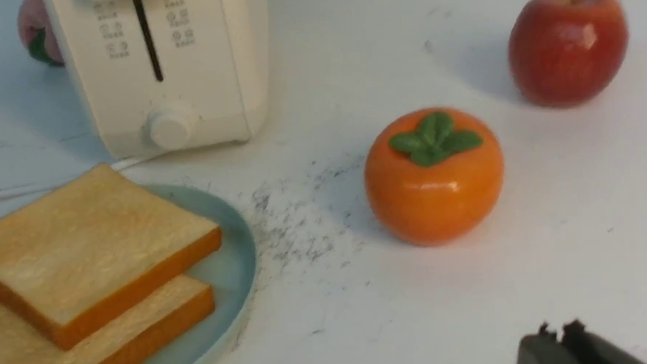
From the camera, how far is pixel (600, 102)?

~46.1 cm.

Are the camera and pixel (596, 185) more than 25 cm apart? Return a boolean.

True

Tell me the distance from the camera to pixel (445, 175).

~34.7 cm.

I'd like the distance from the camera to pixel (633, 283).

~33.9 cm.

